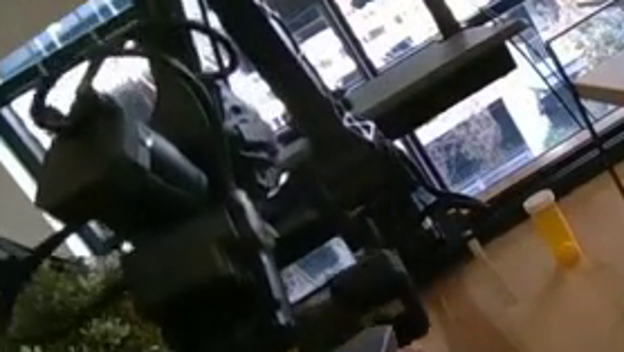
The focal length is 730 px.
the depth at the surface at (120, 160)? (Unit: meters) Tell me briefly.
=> From the viewpoint of this photo, the surface at (120, 160) is 0.395m away.
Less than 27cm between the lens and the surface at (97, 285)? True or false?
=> False
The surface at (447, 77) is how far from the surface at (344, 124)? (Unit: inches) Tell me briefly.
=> Taking depth into account, the surface at (344, 124) and the surface at (447, 77) are 16.4in apart.
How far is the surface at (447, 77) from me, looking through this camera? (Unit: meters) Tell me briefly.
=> The surface at (447, 77) lies at roughly 1.106m from the camera.
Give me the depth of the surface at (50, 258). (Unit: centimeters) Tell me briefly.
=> The z-distance from the camera to the surface at (50, 258) is 73.3cm.
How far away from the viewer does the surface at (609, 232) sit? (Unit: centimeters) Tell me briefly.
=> From the lens, the surface at (609, 232) is about 58.3cm away.
